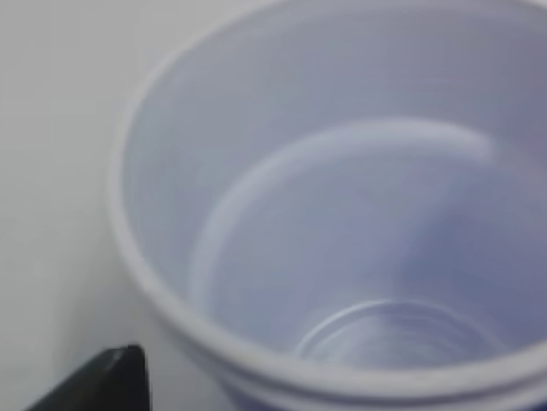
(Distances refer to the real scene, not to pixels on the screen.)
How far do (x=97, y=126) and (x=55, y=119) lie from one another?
0.049 ft

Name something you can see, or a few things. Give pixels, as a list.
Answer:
- cup [399,207]

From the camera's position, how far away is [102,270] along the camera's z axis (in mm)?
202

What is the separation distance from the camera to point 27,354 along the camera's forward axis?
188 mm

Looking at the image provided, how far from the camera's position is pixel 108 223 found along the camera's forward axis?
212 millimetres

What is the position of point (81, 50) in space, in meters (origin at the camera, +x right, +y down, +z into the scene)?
(-0.064, -0.052, 0.266)

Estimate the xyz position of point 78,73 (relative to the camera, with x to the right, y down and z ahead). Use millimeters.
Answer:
(-63, -43, 258)

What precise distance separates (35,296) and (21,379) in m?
0.023

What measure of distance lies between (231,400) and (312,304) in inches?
1.06

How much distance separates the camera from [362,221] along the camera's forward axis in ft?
0.486

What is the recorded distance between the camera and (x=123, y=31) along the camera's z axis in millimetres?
270

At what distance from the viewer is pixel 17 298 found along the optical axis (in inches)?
7.86

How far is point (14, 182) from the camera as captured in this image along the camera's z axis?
227 millimetres

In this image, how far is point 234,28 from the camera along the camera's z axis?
11.9 cm

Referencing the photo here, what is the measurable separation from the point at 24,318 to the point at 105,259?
0.023 meters
